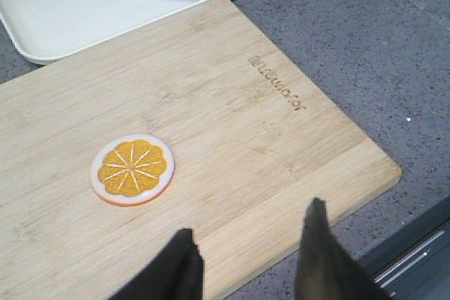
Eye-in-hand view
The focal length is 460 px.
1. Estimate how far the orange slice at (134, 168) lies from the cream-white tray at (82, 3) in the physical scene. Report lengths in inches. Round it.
8 in
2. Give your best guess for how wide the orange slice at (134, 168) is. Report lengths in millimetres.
58 mm
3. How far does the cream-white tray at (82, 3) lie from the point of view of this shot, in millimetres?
Its depth is about 447 mm.
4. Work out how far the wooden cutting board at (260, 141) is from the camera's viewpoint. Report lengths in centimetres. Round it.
34 cm from the camera.
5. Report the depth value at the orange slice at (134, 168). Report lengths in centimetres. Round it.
About 32 cm from the camera.
